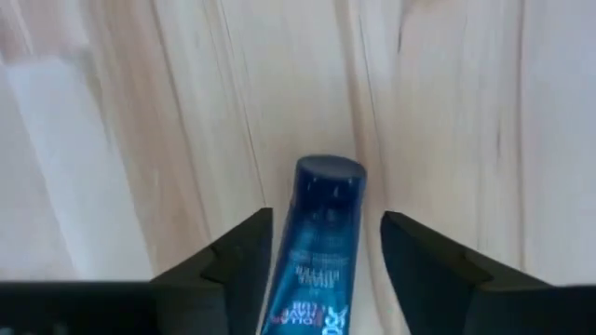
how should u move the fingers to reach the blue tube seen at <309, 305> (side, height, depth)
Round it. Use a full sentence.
In the end effector's own frame, reaching the blue tube takes a move of 1 cm to the left, 2 cm down and 2 cm back.
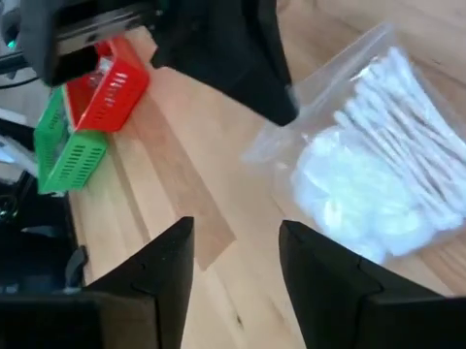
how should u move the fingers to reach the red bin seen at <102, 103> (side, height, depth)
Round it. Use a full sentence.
In the end effector's own frame, reaching the red bin takes a move of 14 cm to the left, 1 cm up and 29 cm forward.
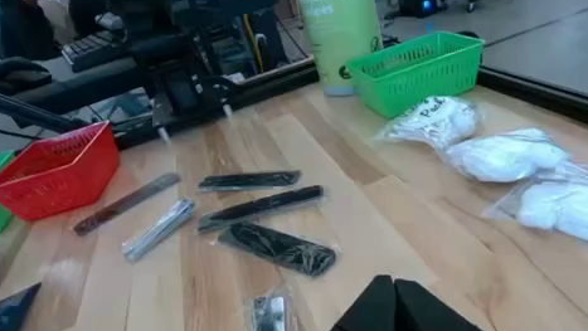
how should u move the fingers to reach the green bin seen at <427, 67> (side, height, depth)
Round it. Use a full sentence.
In the end effector's own frame, reaching the green bin seen at <427, 67> takes a move of 7 cm to the right, 6 cm up and 42 cm forward.
